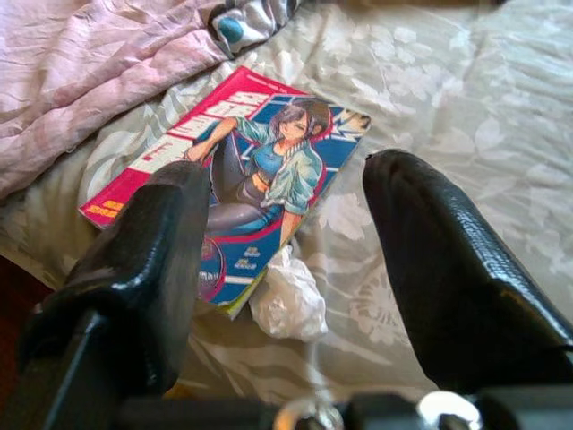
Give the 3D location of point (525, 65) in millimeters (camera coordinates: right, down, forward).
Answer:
(275, -164, 399)

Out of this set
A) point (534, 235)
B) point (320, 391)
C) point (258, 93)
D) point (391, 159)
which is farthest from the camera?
point (258, 93)

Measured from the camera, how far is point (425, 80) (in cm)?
37.8

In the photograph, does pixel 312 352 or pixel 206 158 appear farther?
pixel 206 158

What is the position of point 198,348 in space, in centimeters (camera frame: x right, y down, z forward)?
(-6.0, 9.7, 25.3)

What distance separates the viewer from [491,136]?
0.337 metres

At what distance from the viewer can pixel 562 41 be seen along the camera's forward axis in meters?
0.426

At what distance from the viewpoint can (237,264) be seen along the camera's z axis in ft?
0.805

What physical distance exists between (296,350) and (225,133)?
0.609ft

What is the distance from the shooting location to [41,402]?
0.159 ft

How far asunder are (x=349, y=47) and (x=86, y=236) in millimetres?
330

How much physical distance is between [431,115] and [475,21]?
19.6 centimetres

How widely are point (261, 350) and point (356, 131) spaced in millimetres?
194

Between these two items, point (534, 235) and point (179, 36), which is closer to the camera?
point (534, 235)

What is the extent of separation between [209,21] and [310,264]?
0.925 ft

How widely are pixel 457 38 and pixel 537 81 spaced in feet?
0.335

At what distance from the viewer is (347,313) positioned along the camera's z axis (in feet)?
0.791

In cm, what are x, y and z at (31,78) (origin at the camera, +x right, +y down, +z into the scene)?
(-23.3, -12.3, 33.3)

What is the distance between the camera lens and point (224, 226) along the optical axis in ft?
0.861

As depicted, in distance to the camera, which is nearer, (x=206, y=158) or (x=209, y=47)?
(x=206, y=158)

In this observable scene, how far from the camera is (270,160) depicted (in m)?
0.295

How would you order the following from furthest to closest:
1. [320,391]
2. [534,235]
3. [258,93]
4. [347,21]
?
1. [347,21]
2. [258,93]
3. [534,235]
4. [320,391]

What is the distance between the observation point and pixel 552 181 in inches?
12.18
